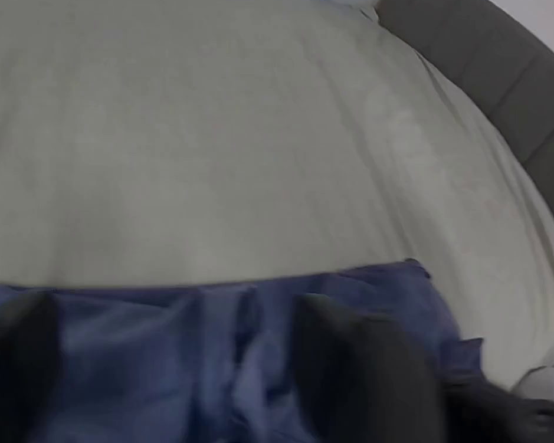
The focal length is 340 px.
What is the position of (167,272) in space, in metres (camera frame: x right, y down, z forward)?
(-0.085, 0.042, 0.258)

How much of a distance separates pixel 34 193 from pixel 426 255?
449mm

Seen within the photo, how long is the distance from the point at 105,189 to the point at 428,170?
19.62 inches

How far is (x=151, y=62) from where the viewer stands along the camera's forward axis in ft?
1.258

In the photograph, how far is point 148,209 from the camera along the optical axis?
0.909 feet

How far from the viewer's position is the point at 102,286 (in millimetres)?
224

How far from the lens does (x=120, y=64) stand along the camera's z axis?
0.353 metres

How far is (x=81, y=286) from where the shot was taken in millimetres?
215

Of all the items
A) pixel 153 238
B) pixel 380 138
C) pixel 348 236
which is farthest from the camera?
pixel 380 138

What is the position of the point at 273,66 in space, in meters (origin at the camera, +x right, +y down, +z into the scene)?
(0.003, -0.248, 0.510)

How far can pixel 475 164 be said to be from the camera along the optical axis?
2.116 feet

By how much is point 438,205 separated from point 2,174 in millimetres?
562

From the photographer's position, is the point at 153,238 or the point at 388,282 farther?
the point at 388,282

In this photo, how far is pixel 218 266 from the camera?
28.4 centimetres

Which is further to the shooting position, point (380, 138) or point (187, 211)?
point (380, 138)

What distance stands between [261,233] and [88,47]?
32.3 centimetres

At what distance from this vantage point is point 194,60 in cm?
42.8

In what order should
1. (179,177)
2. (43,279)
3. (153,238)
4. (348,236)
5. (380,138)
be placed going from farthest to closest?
(380,138) → (348,236) → (179,177) → (153,238) → (43,279)

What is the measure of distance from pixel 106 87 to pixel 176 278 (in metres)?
0.234

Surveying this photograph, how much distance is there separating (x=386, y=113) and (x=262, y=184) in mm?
355

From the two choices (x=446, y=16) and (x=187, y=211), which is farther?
(x=446, y=16)

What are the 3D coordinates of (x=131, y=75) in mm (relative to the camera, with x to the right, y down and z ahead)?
(-172, -175, 350)

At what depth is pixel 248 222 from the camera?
1.063ft
